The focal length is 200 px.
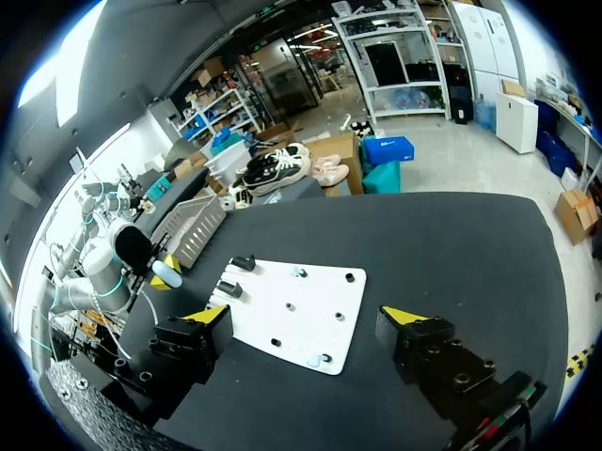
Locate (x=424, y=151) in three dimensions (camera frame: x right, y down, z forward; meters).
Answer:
(1.223, -0.864, 1.634)

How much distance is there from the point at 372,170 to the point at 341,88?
4479 millimetres

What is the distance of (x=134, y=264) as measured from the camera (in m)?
0.273

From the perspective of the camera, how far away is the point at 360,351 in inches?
8.49

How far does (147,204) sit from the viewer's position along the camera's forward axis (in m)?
1.328

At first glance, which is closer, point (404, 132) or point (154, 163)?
point (404, 132)

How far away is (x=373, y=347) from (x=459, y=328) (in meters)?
0.117

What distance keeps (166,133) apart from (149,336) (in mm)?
5176

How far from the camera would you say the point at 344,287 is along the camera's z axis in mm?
281

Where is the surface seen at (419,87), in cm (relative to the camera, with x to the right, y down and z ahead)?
(160.4, -207.4, 184.0)

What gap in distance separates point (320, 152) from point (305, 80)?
3893 mm

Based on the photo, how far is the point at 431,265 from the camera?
24.8cm

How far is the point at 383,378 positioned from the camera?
0.592 ft

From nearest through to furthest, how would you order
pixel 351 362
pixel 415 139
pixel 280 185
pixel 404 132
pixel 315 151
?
pixel 351 362, pixel 280 185, pixel 315 151, pixel 415 139, pixel 404 132

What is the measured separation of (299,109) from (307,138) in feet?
6.432

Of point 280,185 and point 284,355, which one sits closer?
point 284,355

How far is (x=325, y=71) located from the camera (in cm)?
383.2

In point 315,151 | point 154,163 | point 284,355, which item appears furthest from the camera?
point 154,163

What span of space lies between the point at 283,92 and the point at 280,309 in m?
4.910

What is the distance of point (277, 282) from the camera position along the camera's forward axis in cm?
33.7

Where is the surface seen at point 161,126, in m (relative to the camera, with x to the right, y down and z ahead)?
(-3.528, -2.695, 3.359)

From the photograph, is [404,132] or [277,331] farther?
[404,132]

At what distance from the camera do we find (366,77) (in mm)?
2084
